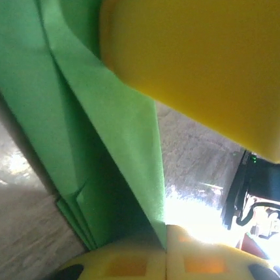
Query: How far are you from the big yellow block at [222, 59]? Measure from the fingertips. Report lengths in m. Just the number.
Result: 0.071
